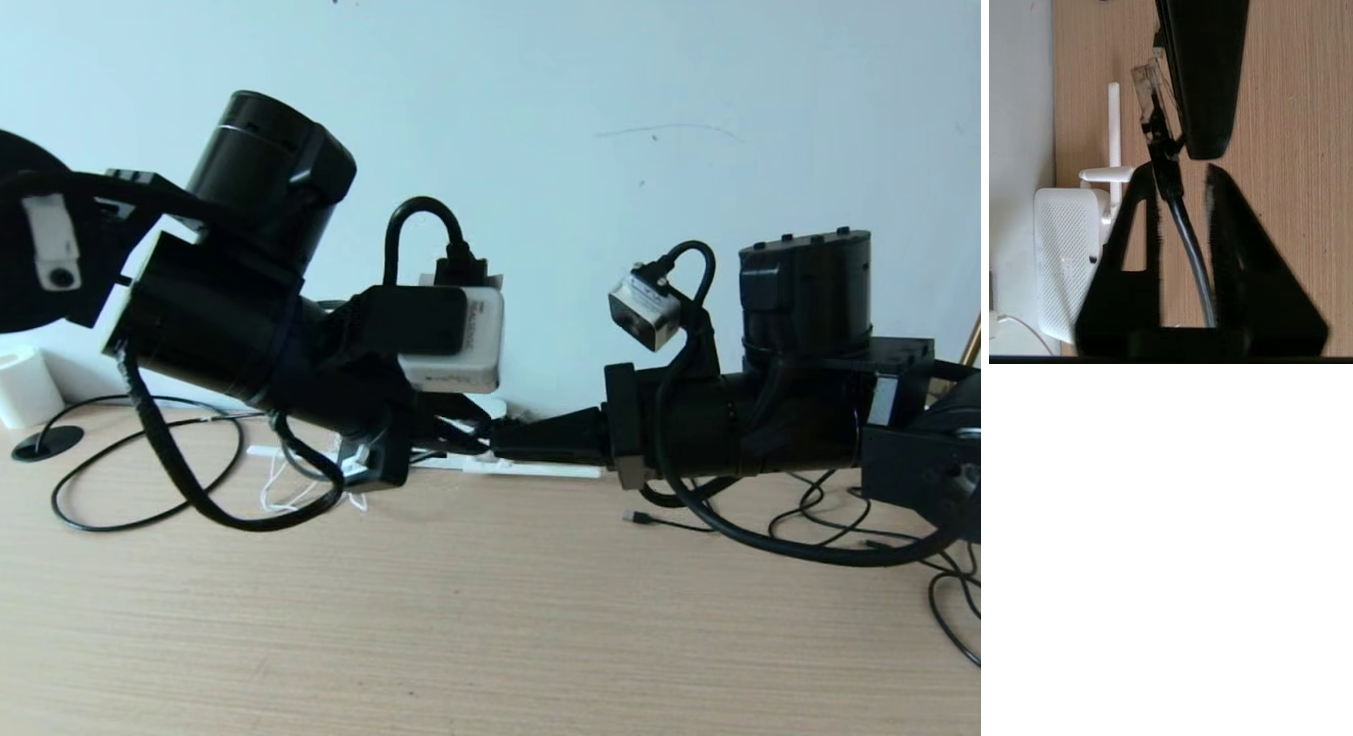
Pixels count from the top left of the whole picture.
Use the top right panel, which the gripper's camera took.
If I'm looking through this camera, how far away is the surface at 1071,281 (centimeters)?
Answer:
approx. 41.1 cm
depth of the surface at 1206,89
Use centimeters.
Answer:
approx. 10.2 cm
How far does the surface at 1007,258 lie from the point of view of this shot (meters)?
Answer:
approx. 0.417 m
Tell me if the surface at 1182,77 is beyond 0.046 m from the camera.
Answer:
yes
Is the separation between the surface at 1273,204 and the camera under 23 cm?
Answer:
no
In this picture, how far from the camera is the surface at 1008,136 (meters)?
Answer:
approx. 0.425 m
